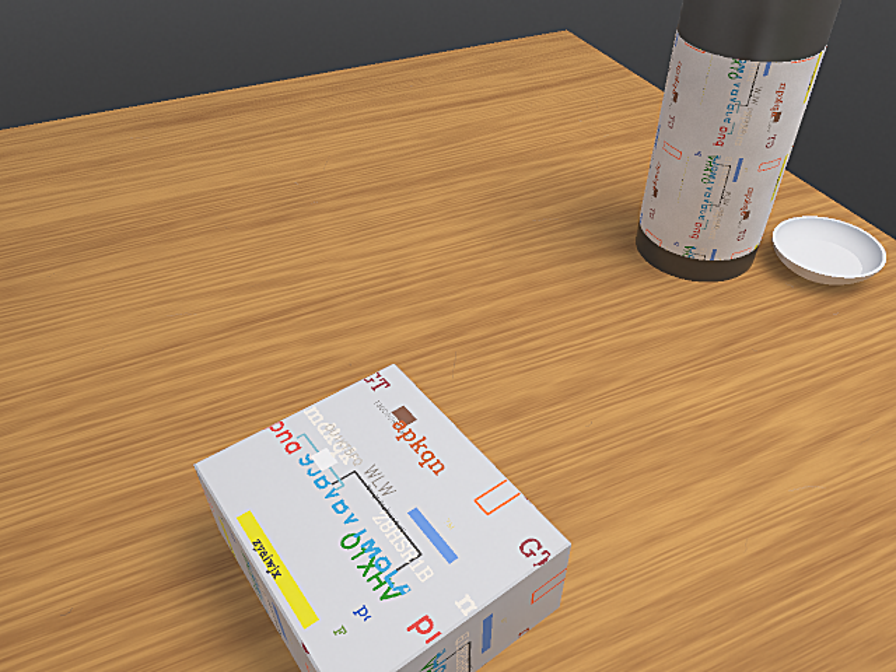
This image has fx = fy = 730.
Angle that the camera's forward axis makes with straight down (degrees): 48
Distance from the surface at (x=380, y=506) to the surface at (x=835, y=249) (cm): 31.9
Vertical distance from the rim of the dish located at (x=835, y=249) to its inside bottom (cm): 1.0
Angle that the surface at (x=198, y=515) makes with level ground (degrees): 0
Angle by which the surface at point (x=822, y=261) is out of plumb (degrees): 90
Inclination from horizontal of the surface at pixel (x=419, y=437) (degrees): 0
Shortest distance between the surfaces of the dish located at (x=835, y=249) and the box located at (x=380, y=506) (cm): 23.0
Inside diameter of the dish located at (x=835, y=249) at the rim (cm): 5.5
